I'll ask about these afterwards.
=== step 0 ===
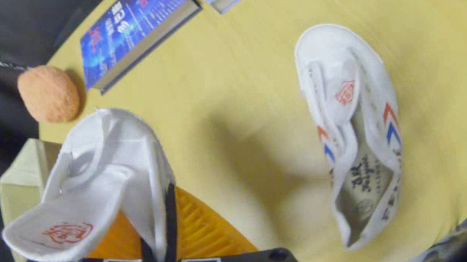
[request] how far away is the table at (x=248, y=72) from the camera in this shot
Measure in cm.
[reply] 31.3 centimeters
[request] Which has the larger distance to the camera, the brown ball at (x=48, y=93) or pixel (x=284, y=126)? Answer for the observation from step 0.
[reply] the brown ball at (x=48, y=93)
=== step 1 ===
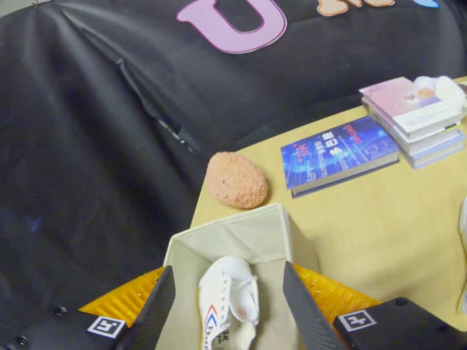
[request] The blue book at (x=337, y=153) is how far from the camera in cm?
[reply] 45.7 centimeters
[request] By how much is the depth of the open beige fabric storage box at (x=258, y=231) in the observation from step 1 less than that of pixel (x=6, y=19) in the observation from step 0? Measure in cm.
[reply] 13.6 centimeters
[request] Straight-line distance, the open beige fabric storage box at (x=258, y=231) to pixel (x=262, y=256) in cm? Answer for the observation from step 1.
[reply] 8.6 centimeters
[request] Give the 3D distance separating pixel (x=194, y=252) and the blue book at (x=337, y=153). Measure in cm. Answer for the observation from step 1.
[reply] 38.3 centimeters
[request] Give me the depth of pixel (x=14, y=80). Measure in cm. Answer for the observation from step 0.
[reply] 59.9 centimeters
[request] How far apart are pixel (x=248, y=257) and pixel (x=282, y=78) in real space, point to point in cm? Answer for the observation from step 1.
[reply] 65.1 centimeters
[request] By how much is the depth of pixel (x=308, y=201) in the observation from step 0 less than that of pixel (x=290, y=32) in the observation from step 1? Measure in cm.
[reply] 29.3 centimeters
